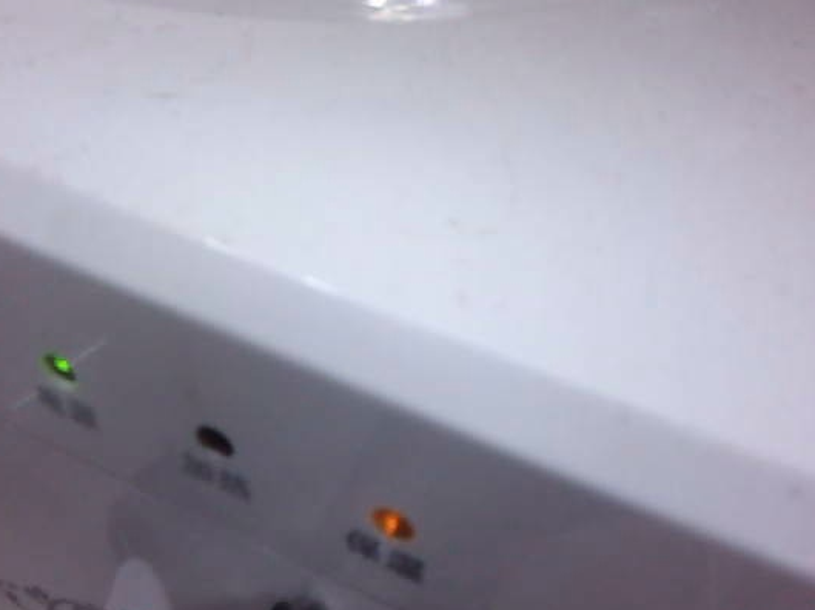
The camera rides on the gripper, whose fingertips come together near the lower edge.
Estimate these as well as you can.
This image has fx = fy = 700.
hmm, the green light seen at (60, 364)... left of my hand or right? Hmm, left.
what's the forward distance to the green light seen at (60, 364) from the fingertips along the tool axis Close to 0.5 inches.
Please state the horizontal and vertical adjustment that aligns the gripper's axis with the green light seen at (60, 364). The gripper should go 1.2 inches left and 1.2 inches up.
